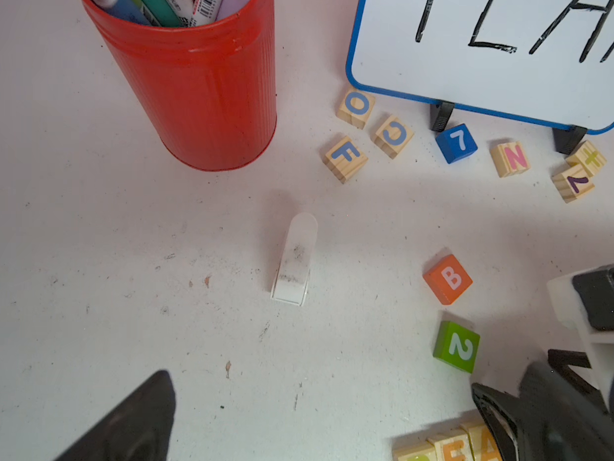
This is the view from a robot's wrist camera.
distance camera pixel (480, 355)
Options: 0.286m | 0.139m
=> 0.286m
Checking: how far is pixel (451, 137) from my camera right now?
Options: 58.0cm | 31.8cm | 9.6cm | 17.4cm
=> 31.8cm
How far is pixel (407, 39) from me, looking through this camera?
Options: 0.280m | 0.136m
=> 0.280m
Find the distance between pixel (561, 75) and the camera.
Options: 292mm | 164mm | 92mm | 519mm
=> 292mm
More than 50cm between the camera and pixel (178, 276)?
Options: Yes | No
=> No
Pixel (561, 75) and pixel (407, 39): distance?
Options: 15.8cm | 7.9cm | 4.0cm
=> 15.8cm
